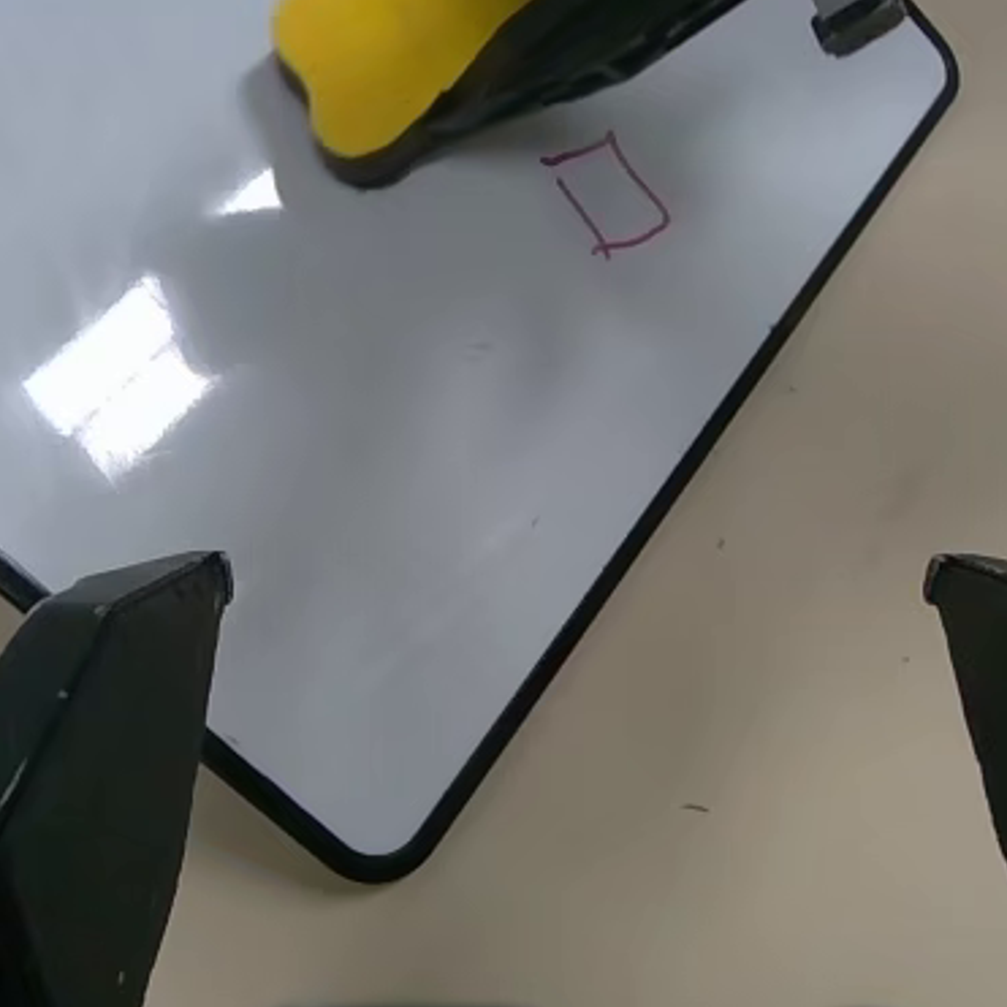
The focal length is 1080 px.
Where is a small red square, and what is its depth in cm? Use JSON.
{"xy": [606, 194], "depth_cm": 23.7}
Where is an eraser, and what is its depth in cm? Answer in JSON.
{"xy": [432, 47], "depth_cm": 19.4}
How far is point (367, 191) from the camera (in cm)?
21.3
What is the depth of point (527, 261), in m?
0.225
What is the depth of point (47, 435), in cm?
17.5
